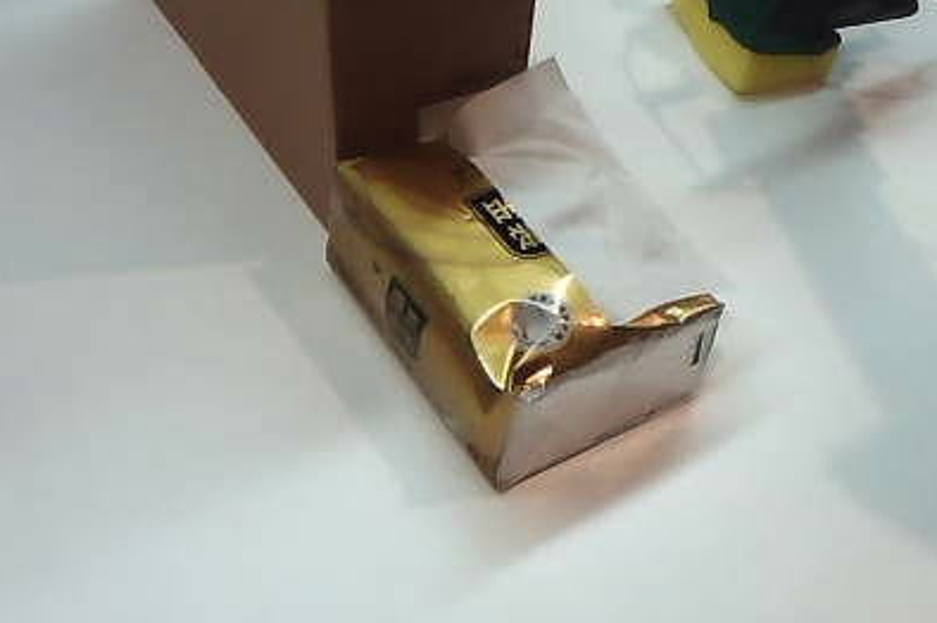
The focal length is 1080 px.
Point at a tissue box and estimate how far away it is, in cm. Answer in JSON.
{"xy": [533, 376], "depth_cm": 37.0}
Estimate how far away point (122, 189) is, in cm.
47.2
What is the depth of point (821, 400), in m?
0.463
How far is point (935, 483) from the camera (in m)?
0.443
